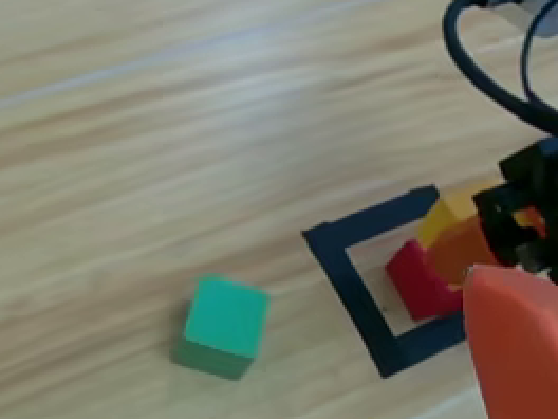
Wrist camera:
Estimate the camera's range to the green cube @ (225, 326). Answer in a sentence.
The green cube @ (225, 326) sits about 17.5 inches away.
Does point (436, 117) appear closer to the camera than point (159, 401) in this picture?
No.
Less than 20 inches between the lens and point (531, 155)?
Yes.
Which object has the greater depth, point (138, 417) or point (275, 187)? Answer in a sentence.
Point (275, 187) sits farther back.
